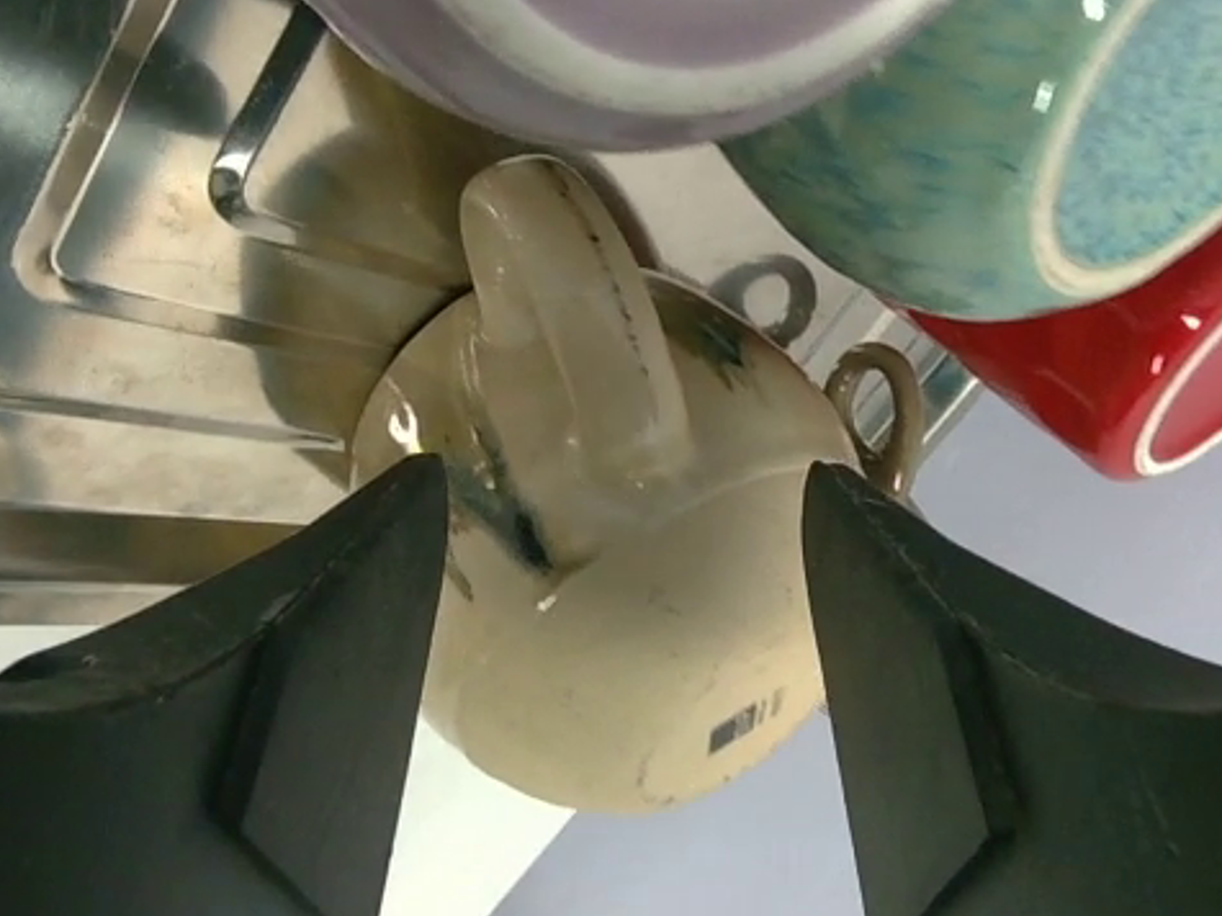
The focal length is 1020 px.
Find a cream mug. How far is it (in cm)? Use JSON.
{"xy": [629, 438], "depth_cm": 15.7}
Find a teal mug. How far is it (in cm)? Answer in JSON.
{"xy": [1158, 27], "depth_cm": 12.4}
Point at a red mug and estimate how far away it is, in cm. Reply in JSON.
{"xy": [1143, 376], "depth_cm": 20.5}
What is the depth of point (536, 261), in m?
0.148
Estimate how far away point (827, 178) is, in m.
0.139
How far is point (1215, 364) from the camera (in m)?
0.210
